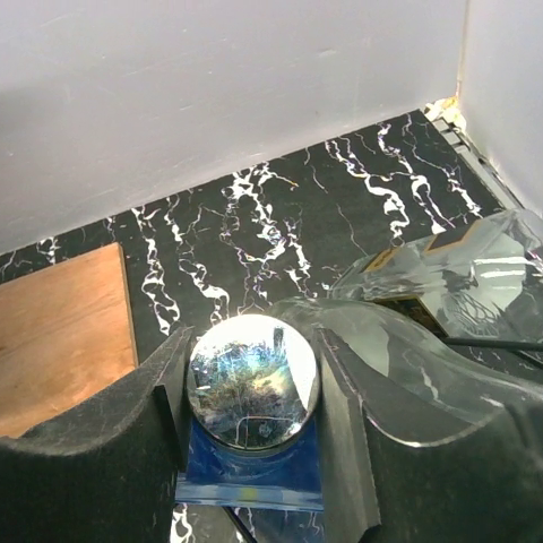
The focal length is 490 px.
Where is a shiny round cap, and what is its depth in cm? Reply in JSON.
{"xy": [252, 370], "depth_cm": 11.7}
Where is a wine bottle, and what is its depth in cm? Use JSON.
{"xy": [485, 279], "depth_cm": 27.5}
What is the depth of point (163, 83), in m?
0.537
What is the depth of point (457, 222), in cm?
51.3
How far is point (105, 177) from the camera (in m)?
0.602
